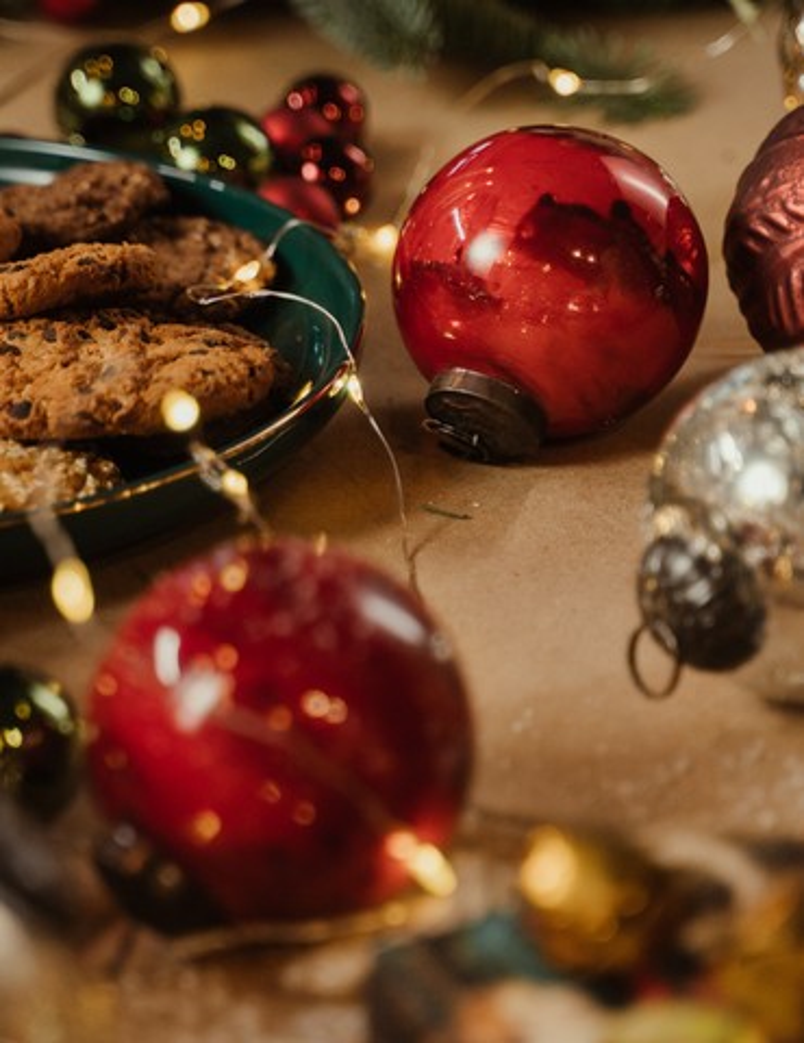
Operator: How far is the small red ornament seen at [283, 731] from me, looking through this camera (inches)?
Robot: 17.7 in
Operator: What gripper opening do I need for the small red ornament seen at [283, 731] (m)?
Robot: 0.071 m
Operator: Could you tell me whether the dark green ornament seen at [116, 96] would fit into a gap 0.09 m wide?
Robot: yes
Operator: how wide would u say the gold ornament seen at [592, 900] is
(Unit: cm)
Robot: 3.0 cm
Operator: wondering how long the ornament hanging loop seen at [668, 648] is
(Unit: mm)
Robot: 16 mm
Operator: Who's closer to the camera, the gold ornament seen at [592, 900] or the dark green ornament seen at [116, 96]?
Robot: the gold ornament
